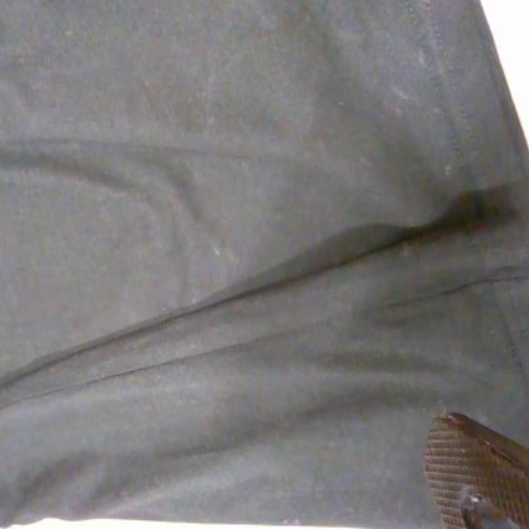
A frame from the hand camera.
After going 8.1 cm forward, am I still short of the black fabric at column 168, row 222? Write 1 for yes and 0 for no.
1
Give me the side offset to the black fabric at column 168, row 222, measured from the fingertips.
Left by 2.0 cm
